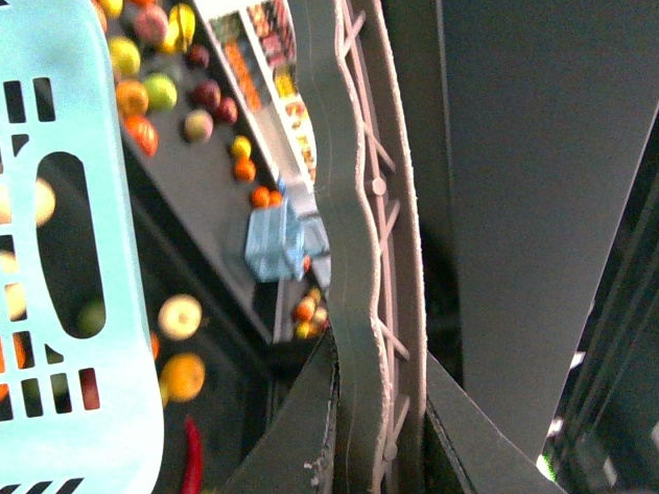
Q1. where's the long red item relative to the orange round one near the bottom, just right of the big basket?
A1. The long red item is below the orange round one.

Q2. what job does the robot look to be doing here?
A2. sorting or picking produce

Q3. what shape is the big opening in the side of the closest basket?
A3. elongated, rounded oval

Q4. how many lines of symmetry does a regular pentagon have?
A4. A regular pentagon has five lines of symmetry.

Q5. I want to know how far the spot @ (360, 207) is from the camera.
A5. 0.070 m

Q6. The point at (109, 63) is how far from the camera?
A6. 0.238 m

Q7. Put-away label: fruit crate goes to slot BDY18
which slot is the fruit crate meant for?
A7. slot BDY18

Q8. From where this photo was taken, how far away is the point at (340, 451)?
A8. 0.070 m

